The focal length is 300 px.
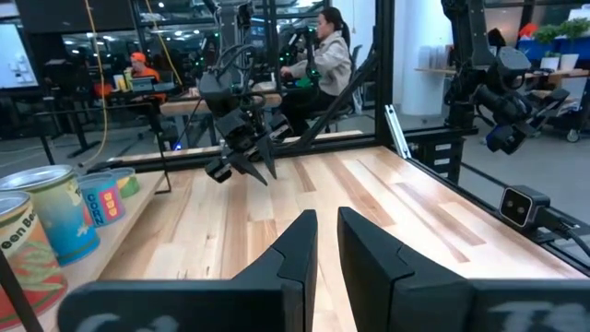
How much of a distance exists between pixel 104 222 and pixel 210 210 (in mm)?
166

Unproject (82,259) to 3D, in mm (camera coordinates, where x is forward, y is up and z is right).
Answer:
(339, -104, -247)

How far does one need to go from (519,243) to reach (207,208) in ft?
1.563

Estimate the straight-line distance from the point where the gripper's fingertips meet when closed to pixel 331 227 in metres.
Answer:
0.354

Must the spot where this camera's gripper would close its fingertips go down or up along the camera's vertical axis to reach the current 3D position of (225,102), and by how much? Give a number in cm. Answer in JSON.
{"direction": "up", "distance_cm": 14.1}

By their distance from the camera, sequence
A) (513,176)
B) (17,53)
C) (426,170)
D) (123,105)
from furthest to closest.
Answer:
1. (123,105)
2. (513,176)
3. (17,53)
4. (426,170)

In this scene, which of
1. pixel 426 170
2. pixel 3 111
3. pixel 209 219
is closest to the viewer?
pixel 209 219

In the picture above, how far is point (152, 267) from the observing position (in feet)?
1.282

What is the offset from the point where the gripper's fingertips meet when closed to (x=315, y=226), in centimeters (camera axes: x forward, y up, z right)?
(-2.1, 0.2, -0.5)

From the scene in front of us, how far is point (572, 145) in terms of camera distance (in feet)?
9.601

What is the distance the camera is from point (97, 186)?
1.300ft

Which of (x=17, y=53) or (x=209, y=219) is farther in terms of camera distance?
(x=17, y=53)

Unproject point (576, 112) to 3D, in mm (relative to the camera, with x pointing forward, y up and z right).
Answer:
(2952, 561, 2785)

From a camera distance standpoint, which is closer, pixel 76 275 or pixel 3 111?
pixel 76 275

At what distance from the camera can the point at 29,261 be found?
256mm

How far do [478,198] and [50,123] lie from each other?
4248 millimetres

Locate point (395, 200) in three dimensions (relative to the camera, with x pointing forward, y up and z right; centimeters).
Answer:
(52.1, -5.5, 17.0)

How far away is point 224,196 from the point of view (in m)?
0.585

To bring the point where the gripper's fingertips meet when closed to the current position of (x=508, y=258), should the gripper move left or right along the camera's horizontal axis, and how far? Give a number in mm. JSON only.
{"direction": "right", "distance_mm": 247}

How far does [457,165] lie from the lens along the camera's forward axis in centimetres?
87.4

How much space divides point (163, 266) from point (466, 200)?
1.582ft

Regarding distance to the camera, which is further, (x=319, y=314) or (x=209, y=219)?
(x=209, y=219)

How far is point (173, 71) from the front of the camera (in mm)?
2896

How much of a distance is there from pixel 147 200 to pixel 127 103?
9.370 ft

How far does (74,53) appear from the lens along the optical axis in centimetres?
281.7

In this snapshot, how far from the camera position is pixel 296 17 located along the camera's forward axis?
3.086m

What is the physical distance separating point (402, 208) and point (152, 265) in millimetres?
383
